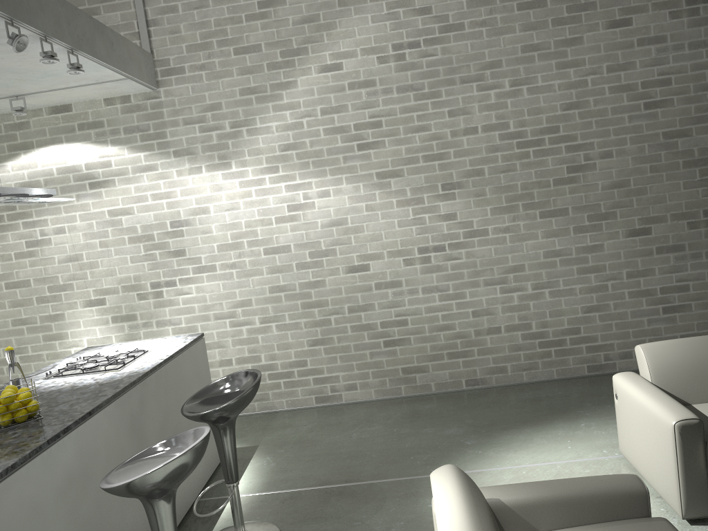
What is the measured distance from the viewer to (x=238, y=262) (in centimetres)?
548

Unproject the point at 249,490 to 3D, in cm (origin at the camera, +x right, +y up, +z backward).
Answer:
(-68, -148, -403)

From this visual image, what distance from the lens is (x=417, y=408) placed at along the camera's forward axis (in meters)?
5.17

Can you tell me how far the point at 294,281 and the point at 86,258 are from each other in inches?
75.3

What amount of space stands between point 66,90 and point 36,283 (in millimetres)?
1796

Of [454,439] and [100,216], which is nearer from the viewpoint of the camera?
[454,439]

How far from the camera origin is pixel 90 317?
562cm

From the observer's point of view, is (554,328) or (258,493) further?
(554,328)

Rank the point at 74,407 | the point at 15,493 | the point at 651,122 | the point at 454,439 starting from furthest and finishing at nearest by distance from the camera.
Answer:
the point at 651,122 > the point at 454,439 > the point at 74,407 > the point at 15,493

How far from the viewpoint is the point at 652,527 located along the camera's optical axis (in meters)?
2.28

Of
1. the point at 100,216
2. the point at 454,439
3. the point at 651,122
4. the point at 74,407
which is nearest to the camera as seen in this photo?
the point at 74,407

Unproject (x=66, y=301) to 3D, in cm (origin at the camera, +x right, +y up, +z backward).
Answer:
(-263, -33, -562)

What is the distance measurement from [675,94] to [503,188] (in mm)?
1598

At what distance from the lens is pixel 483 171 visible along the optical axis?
528 cm

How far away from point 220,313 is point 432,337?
1.91 meters

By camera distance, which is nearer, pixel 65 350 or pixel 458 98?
pixel 458 98

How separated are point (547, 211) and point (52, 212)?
4402mm

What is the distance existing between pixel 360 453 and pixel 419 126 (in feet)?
8.99

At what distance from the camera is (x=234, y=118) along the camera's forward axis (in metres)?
5.36

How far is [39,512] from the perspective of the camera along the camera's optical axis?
2.36 metres

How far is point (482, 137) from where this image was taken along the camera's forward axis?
5.25 metres

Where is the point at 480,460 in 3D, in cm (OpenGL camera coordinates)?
(82, -127, -400)

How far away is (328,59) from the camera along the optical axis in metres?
5.26
